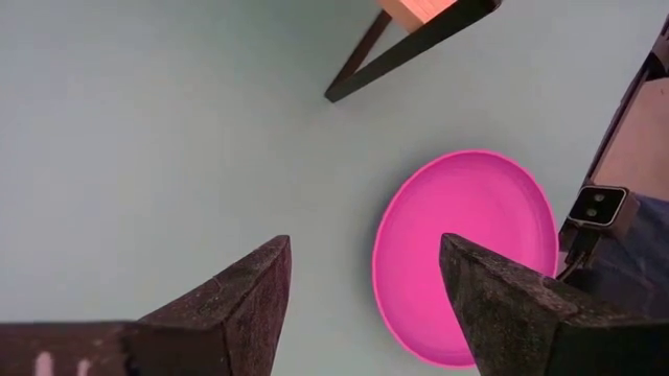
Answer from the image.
Camera distance of the surface at <483, 113>? No need to be exact. Write numbers in words.
=> Thirty-four centimetres
Distance from camera: which is greater, the surface at <501, 73> or the surface at <140, 289>?
=> The surface at <501, 73>
I want the one farther from the camera, the surface at <531, 73> or the surface at <330, 286>.
=> The surface at <531, 73>
what depth is the surface at <414, 169> at
No need to be exact. Write numbers in words.
=> Thirty-two centimetres
What's the distance to the surface at <361, 107> from the camera position? No need to be exact. Write numbers in words.
=> Thirty centimetres
